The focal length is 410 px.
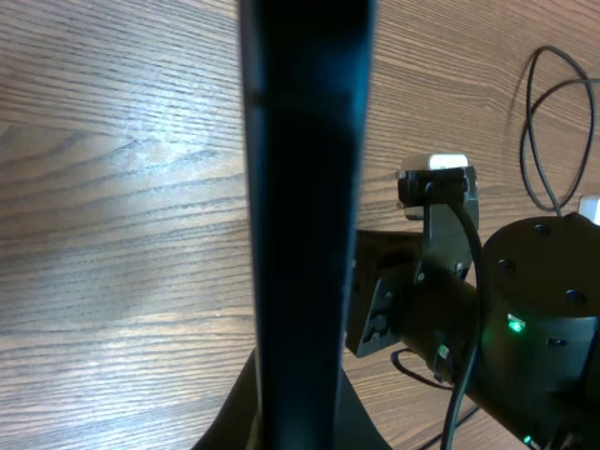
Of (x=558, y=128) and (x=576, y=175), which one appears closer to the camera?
(x=558, y=128)

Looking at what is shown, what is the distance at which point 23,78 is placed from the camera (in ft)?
0.741

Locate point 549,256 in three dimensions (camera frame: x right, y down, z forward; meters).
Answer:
(0.101, 0.013, 0.163)

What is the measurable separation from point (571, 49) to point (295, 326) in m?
0.602

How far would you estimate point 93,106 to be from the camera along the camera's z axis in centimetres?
24.5

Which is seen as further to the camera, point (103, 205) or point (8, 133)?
point (103, 205)

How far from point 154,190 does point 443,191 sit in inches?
7.22

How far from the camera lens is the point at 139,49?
25.3cm

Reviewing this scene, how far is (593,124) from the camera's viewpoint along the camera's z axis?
0.550m

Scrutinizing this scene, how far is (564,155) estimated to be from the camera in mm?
525

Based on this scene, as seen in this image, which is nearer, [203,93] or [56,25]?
[56,25]

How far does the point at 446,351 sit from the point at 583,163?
1.556 feet

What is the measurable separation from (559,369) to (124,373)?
0.260m

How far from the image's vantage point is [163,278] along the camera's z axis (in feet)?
0.932

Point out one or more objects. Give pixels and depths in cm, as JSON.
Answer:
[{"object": "phone", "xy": [309, 188], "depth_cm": 4.5}]

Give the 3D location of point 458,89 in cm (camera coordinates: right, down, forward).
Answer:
(15.8, -13.6, 40.3)

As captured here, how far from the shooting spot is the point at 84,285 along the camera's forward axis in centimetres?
25.9

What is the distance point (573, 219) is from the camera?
0.174m
